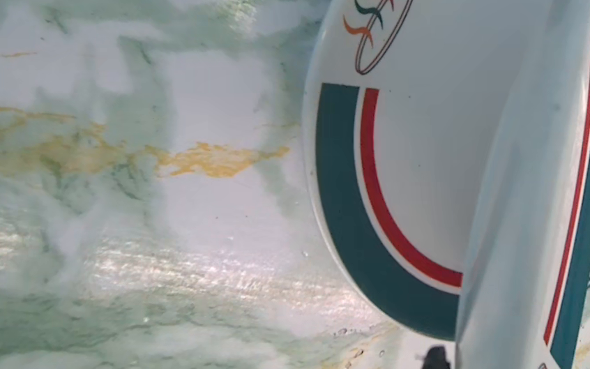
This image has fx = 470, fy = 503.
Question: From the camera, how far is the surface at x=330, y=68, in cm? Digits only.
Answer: 14.8

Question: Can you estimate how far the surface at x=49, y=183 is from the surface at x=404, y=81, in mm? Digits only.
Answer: 109

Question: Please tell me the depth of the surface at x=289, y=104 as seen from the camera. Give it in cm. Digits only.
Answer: 17.0

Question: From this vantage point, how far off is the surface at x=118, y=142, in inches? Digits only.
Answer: 6.5

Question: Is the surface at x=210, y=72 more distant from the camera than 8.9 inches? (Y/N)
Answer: N

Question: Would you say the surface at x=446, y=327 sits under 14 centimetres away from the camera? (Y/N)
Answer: N

